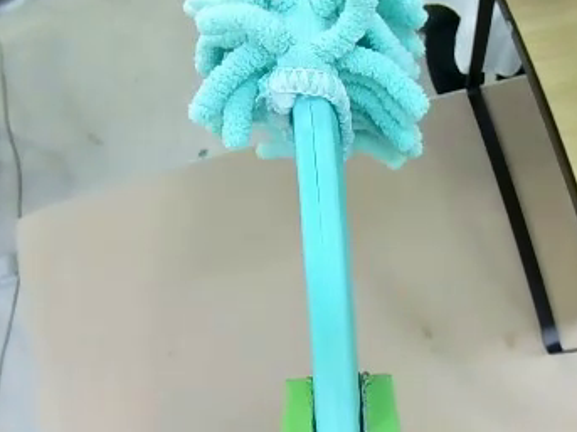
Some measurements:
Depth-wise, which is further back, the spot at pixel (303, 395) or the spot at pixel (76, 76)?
The spot at pixel (76, 76)
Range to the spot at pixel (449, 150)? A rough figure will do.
44 cm
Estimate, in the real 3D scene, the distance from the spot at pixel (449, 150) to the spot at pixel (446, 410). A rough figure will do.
19 cm
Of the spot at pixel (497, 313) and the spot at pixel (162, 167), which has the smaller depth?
The spot at pixel (497, 313)
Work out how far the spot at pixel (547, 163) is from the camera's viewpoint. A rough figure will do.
42 cm
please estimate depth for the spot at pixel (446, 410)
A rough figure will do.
39 cm
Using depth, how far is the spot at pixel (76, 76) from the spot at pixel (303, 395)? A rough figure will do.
173 cm
